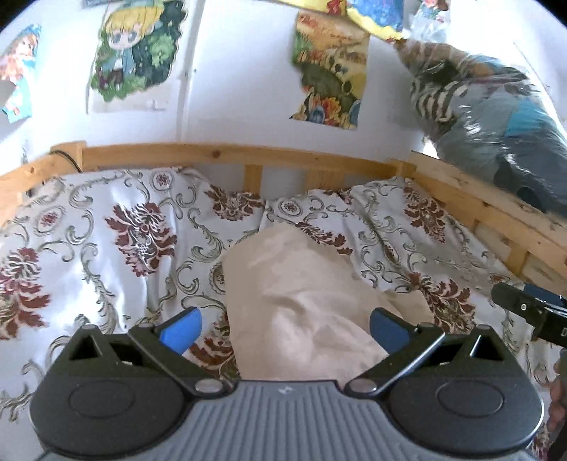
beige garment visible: Y
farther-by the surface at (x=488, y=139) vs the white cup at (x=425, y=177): not in frame
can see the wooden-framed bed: Y
